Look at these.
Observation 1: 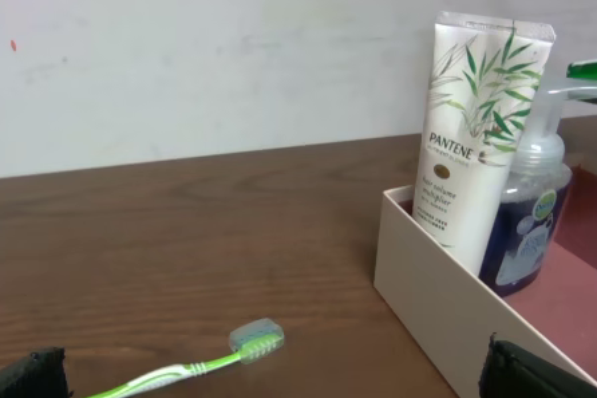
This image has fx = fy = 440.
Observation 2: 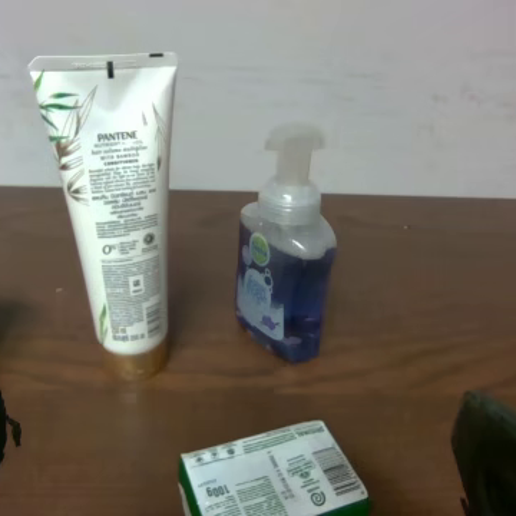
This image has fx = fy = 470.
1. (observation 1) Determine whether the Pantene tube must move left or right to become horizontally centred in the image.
left
